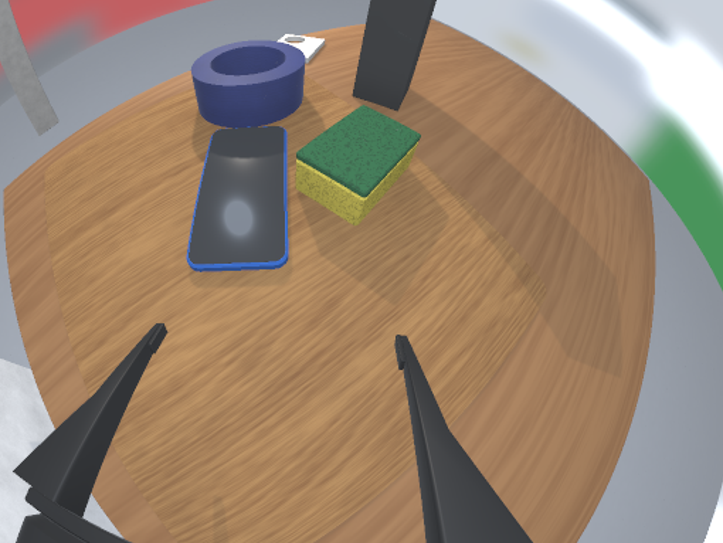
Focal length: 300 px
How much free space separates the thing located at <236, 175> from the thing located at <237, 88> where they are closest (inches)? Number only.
0.3

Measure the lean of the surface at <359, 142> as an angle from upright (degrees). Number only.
90

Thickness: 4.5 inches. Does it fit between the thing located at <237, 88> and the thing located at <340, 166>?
No

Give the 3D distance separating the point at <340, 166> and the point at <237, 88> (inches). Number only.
4.9

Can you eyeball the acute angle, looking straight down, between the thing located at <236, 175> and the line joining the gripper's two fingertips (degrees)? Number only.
83

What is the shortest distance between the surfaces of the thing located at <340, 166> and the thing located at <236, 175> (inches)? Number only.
0.3

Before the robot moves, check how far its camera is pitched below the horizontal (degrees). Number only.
61

